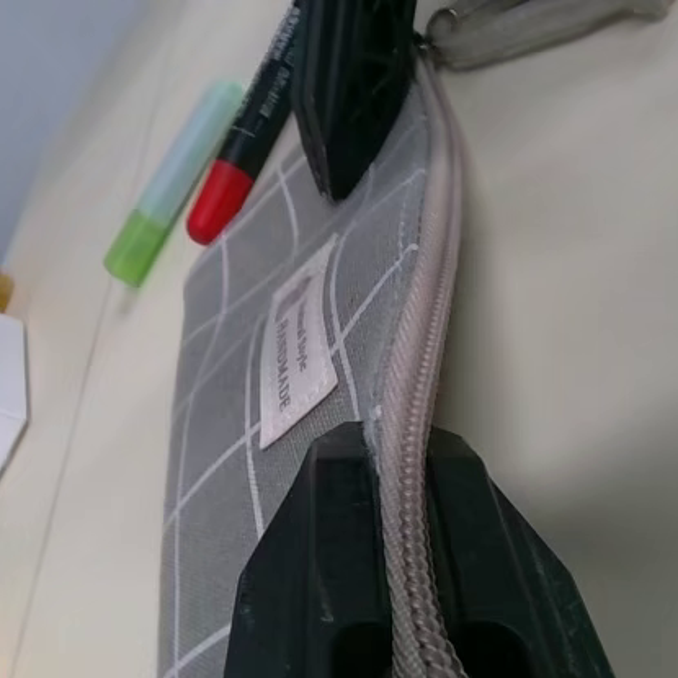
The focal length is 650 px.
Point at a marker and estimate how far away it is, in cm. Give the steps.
Location: (249, 142)
Opposite edges: (237, 117), (276, 136)
Span in the image = sqrt((276 - 237)^2 + (136 - 117)^2) = 43 px
Real span ≈ 1.8 cm
Distance from the camera = focal length * real span / span in the image = 650 * 1.8 / 43 = 27.2 cm
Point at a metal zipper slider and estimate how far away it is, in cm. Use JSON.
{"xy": [471, 33], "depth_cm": 16.5}
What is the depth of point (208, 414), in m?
0.169
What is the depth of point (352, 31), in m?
0.156
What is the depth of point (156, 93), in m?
0.475
